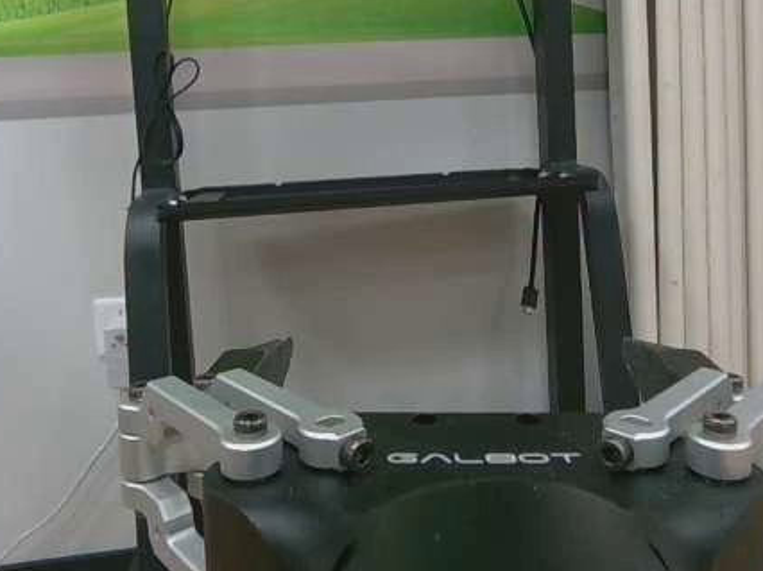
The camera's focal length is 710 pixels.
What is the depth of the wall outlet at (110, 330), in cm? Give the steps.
Real size ~ 12.4 cm
Edge pixels: (109, 297), (112, 387)
Apparent size = sqrt((112 - 109)**2 + (387 - 297)**2) = 90 px
Distance = focal length * real size / apparent size = 710 * 12.4 / 90 = 97.8 cm
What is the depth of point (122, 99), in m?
0.96
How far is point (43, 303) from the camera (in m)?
0.97
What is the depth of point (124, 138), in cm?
96.9
